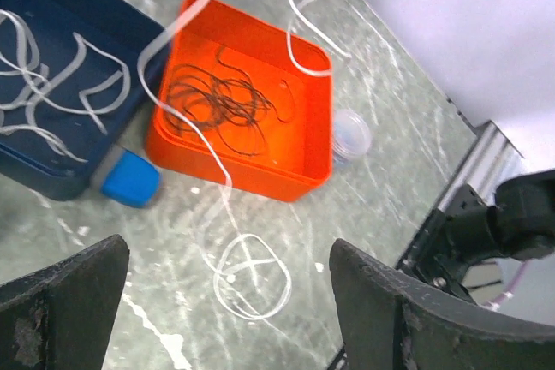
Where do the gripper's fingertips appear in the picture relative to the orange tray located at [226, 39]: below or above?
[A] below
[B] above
A
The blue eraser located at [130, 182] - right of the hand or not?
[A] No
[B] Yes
A
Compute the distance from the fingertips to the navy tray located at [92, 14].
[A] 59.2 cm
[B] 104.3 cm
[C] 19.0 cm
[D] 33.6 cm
D
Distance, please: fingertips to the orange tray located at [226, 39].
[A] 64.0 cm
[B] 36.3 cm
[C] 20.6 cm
B
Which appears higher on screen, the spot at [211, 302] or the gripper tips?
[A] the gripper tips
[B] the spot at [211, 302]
A
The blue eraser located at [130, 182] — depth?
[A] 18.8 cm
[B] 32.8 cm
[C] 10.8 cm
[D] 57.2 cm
B
